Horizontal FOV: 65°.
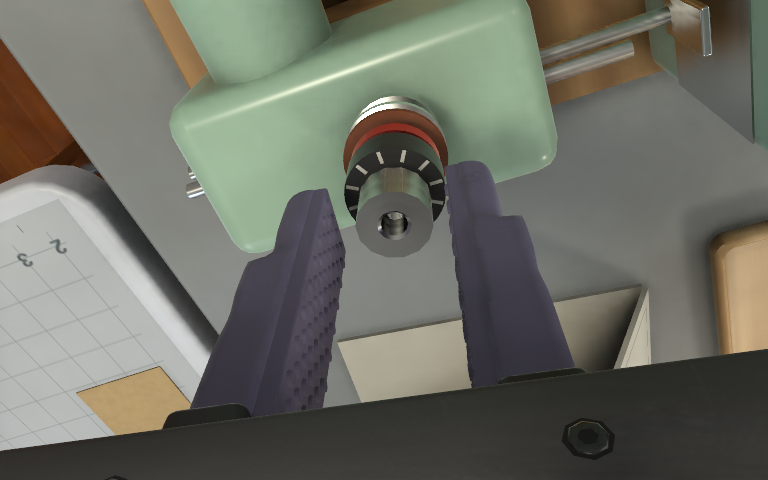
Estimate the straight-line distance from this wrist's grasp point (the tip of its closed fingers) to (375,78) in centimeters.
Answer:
5.2

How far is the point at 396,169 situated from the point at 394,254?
21 mm

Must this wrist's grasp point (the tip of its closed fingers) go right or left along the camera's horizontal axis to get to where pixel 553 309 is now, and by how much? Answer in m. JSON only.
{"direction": "right", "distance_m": 0.024}

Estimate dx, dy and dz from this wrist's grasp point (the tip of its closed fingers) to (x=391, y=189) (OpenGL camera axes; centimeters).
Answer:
(-0.1, 0.4, 1.1)

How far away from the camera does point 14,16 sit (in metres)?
0.283

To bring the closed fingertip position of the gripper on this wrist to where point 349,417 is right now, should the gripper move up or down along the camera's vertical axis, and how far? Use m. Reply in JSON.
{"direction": "down", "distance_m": 0.027}

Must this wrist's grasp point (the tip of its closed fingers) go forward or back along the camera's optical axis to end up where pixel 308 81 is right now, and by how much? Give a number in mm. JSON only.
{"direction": "forward", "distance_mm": 33}

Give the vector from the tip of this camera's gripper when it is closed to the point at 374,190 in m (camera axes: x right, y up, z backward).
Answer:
(-0.005, 0.004, 0.009)

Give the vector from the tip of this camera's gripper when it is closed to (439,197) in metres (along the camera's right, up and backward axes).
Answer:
(0.012, 0.004, -0.006)

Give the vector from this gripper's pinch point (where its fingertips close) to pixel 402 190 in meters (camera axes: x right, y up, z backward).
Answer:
(0.002, 0.004, 0.012)

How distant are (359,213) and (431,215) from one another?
1.7cm

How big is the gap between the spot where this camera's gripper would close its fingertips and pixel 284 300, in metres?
0.050

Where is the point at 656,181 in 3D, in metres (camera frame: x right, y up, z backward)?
(0.146, 0.031, -0.321)

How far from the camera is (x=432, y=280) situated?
14.17 inches

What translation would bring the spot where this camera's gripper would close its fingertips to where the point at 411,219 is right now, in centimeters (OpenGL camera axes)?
(0.4, -0.3, 0.8)

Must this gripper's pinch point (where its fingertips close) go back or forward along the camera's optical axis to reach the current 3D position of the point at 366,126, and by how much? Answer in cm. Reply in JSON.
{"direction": "forward", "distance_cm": 1.8}

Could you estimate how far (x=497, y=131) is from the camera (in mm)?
192

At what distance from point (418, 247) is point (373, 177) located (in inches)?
0.82

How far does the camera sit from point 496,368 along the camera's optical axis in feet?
0.276

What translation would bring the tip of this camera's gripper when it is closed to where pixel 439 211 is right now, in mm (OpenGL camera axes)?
(13, 0, -8)
